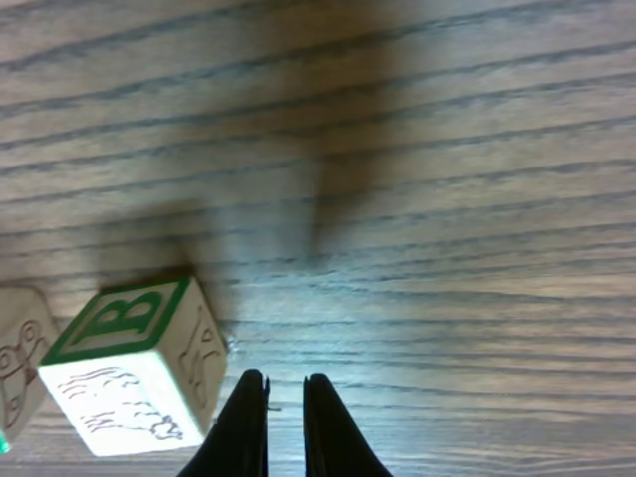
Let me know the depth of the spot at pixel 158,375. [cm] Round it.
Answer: About 9 cm.
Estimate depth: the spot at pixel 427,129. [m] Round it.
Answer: About 0.10 m.
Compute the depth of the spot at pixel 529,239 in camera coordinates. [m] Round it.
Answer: About 0.11 m.
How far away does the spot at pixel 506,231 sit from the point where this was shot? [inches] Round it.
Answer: About 4 in.
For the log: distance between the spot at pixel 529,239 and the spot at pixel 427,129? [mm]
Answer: About 40 mm.
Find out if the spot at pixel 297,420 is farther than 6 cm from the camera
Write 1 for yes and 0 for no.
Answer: 1
